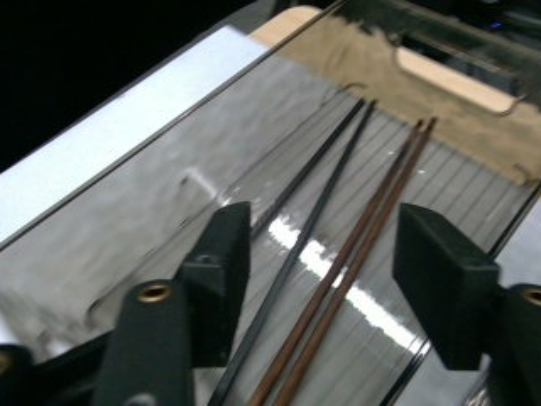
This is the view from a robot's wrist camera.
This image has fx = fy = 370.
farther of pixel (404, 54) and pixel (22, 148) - pixel (22, 148)
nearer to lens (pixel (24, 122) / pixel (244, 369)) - pixel (244, 369)
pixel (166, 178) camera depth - 20.9 cm
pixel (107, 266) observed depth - 21.3 cm
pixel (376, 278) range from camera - 20.8 cm
